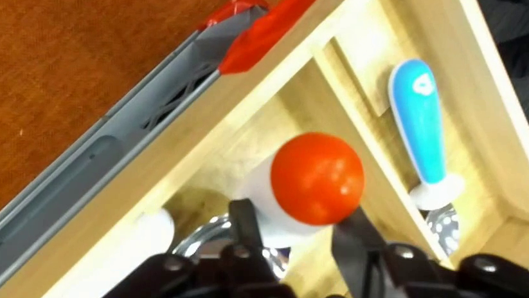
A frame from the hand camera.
Tell me how wide the blue handle is. Tell me briefly.
Answer:
Probably around 2.2 centimeters.
please estimate depth for the blue handle
Answer in a sentence.
Answer:
It's about 24.1 centimeters away.
